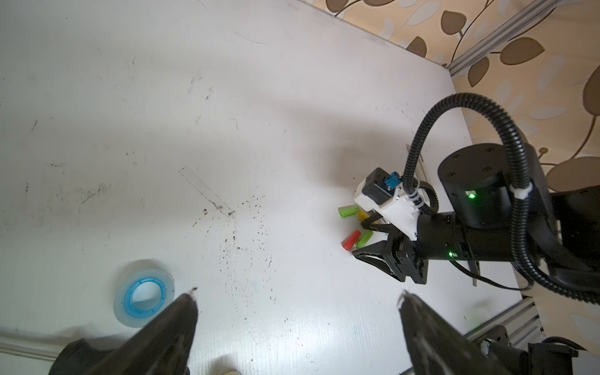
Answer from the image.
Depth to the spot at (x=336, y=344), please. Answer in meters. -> I'd say 0.307 m.
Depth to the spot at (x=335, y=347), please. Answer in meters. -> I'd say 0.305 m.
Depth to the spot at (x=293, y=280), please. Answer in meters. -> I'd say 0.303 m.
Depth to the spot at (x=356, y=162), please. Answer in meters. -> I'd say 0.419 m.
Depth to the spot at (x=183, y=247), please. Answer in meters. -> I'd say 0.253 m.
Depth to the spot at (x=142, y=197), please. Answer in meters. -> I'd say 0.247 m.
